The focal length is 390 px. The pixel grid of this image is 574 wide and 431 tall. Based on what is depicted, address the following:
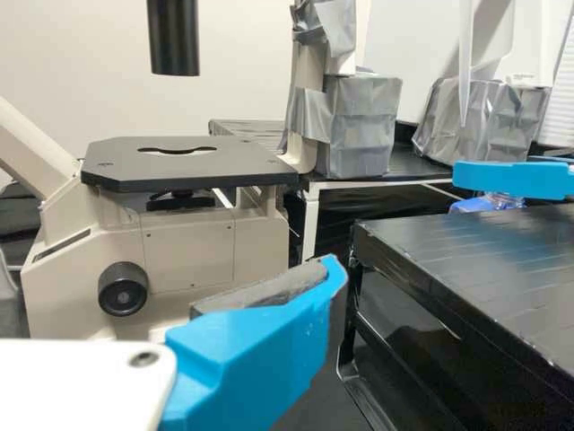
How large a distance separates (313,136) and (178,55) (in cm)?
15.1

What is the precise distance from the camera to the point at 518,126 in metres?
0.482

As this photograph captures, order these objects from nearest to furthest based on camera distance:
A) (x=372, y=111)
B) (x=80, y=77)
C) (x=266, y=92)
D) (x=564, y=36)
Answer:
(x=372, y=111) < (x=564, y=36) < (x=80, y=77) < (x=266, y=92)

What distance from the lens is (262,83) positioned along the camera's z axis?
1075 mm

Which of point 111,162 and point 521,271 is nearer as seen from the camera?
point 521,271

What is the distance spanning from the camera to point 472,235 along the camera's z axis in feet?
1.012

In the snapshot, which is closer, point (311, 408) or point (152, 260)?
point (311, 408)

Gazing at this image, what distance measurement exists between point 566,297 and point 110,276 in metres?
0.336

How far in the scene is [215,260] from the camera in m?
0.400

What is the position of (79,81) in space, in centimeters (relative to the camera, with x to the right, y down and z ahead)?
(-49.2, -32.0, 94.0)

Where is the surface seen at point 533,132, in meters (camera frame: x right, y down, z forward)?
(0.305, -0.104, 0.491)

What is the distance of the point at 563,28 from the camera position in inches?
18.28

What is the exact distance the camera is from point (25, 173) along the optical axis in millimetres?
347

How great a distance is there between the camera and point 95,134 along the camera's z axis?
0.990m

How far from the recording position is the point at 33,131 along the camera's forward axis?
0.353m

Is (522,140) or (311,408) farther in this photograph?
(522,140)

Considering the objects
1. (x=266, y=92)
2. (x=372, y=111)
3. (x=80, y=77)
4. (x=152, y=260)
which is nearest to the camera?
(x=152, y=260)

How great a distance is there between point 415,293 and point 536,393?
8.9 centimetres

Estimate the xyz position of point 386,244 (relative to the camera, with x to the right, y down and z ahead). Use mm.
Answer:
(72, 21, 284)

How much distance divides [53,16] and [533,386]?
107.7 cm

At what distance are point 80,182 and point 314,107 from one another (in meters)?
0.234

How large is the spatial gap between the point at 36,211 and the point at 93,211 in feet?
1.319

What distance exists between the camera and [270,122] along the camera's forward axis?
85.6cm
